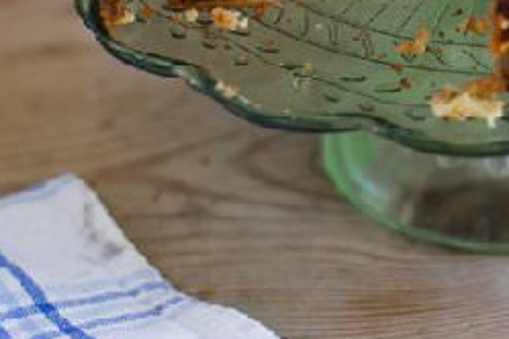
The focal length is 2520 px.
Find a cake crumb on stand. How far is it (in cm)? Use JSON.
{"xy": [471, 101], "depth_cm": 67.8}
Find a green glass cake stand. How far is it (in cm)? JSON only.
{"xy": [430, 41], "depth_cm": 72.3}
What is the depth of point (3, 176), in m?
0.771
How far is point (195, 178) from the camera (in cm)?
76.8
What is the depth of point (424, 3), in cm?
74.9
